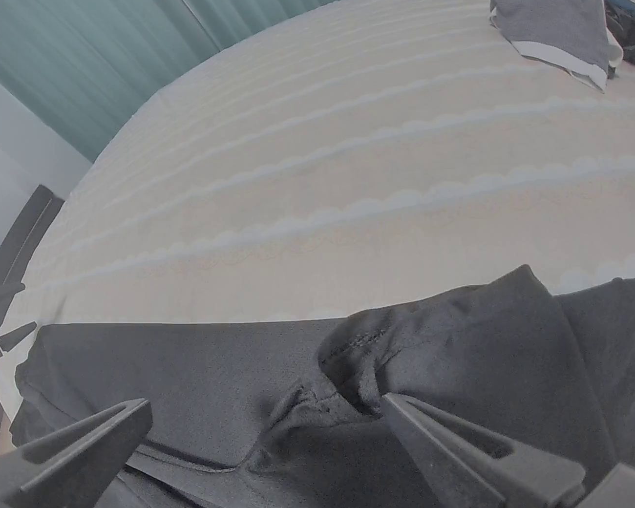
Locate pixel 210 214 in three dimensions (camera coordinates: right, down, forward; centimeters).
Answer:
(-10.2, -4.0, 23.1)

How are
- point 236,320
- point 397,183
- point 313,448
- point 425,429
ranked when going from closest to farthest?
point 425,429
point 313,448
point 236,320
point 397,183

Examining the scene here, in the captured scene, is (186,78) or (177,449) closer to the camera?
(177,449)

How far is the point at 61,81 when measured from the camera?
1.01 metres

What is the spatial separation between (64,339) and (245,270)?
0.27 m

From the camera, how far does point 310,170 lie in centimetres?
21.7

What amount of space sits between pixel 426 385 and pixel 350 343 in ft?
0.13

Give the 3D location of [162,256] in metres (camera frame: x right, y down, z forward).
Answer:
(-0.154, 0.000, 0.224)

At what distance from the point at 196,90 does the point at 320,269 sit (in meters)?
0.72

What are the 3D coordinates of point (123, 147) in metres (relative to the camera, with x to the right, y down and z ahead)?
(-0.576, -0.348, 0.606)

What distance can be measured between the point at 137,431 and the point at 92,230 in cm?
46.3

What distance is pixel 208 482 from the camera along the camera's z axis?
0.313 feet

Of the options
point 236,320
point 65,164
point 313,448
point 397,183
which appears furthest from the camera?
point 65,164

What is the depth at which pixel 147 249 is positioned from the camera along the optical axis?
0.24 meters

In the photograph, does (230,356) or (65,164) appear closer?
(230,356)

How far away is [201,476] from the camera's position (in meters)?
0.10

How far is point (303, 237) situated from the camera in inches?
7.10

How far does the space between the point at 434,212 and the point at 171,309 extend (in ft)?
0.68

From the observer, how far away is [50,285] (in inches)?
12.40

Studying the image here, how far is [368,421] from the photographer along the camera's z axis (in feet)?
0.31

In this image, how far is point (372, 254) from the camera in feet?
0.51

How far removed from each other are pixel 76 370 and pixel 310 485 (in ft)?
0.84

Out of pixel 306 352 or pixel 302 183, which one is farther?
pixel 302 183
